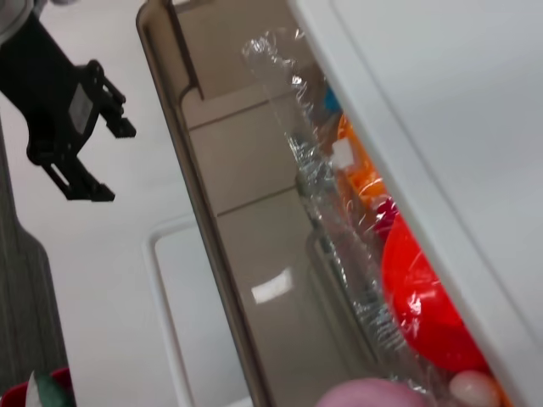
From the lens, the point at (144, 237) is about 0.514m away.
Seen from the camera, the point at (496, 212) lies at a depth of 0.200m.
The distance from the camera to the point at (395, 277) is 0.248m.
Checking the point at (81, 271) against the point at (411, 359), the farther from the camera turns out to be the point at (81, 271).
